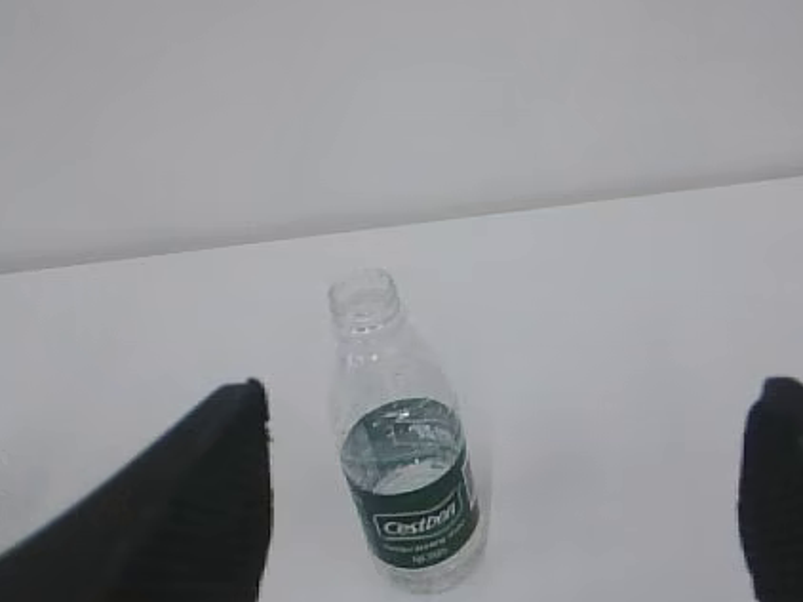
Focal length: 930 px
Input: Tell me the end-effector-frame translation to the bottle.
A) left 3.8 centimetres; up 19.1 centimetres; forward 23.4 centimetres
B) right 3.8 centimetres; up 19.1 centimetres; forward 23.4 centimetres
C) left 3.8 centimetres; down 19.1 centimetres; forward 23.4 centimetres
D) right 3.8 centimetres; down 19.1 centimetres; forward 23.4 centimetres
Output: C
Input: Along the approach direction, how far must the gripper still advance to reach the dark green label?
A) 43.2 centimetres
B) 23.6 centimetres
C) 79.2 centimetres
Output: B
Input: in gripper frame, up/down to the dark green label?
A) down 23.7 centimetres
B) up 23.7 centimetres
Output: A
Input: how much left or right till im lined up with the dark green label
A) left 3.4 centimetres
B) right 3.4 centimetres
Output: A
